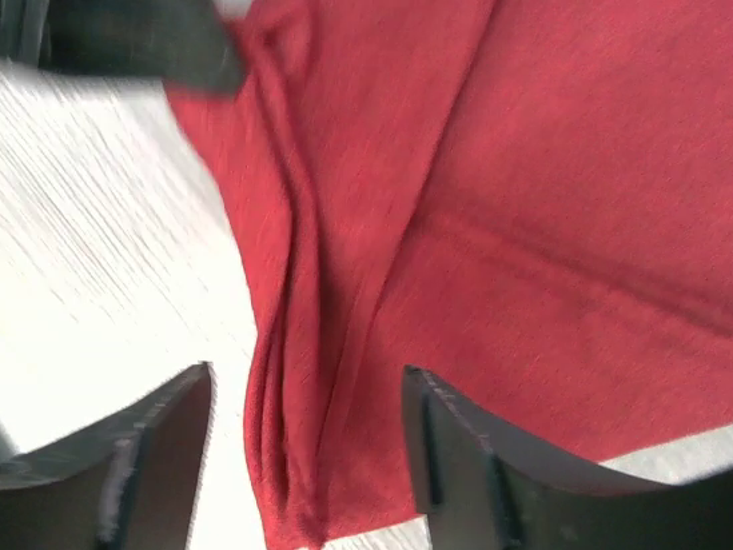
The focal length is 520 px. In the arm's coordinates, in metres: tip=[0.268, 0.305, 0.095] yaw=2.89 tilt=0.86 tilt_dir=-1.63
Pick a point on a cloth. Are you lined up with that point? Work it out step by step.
Cloth: at (482, 192)
Spot straight below the gripper: (342, 359)
Gap right in the picture ≈ 0.054 m
Gap up in the picture ≈ 0.068 m
Picture right, in the arm's axes = (cos(yaw), sin(yaw)) = (cos(2.89), sin(2.89)) = (-0.969, 0.249)
Picture up, in the arm's axes = (-sin(yaw), cos(yaw)) = (-0.249, -0.969)
Move = gap right · picture right + gap up · picture up = 0.054 · (-0.969, 0.249) + 0.068 · (-0.249, -0.969) = (-0.069, -0.052) m
New position = tip + move = (0.268, 0.305) + (-0.069, -0.052) = (0.199, 0.253) m
Distance to move = √((-0.069)² + (-0.052)²) = 0.086 m
Lined up (within 0.02 m)? 0.086 ≥ 0.02, so no
